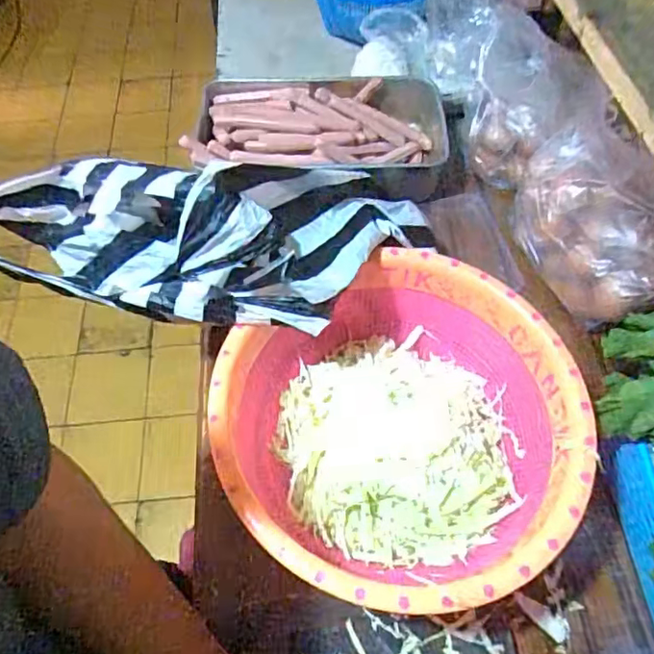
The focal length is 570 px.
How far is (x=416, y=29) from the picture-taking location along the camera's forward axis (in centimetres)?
84.6

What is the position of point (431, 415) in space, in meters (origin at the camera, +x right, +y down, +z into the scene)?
(0.100, 0.083, 0.566)

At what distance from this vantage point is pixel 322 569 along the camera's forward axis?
0.437m

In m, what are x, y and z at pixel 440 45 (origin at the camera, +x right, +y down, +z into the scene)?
(0.170, -0.424, 0.832)

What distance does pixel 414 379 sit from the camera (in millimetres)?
599

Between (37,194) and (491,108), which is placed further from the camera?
(491,108)

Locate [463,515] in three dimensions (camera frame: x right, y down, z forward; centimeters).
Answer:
(12.2, 16.7, 53.7)

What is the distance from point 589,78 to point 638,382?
353 millimetres

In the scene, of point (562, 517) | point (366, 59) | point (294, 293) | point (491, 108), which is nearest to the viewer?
point (562, 517)

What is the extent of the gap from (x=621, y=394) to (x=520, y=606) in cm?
21.4

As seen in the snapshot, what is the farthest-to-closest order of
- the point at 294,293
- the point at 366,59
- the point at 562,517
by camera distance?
the point at 366,59
the point at 294,293
the point at 562,517

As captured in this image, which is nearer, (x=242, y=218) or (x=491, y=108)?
(x=242, y=218)

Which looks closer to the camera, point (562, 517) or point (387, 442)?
point (562, 517)

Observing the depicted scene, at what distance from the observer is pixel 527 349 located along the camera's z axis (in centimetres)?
55.4

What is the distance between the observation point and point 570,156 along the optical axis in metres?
0.684

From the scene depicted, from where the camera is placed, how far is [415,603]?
1.400 ft

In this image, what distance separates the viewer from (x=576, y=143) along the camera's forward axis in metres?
0.681

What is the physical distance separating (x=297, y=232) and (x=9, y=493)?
345mm

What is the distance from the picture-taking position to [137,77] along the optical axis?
1772 mm

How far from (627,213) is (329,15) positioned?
591 millimetres

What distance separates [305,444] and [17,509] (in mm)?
322

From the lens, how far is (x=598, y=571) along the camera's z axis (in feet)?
1.868

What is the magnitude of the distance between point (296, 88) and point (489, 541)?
61.7 centimetres
